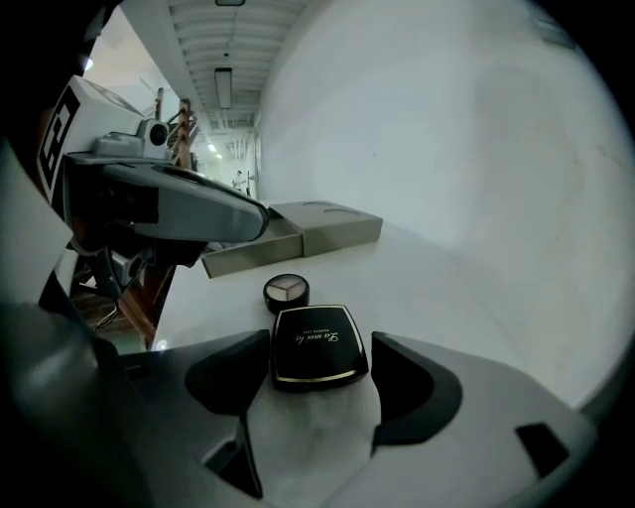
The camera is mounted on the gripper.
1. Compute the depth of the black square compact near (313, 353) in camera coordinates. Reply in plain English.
Close to 97 millimetres.
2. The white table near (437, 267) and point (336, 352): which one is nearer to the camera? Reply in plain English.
Closer: point (336, 352)
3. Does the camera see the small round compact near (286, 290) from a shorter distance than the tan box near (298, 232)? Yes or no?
Yes
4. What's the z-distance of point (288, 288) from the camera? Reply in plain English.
Roughly 150 millimetres.
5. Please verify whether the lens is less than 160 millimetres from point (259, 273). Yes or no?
No
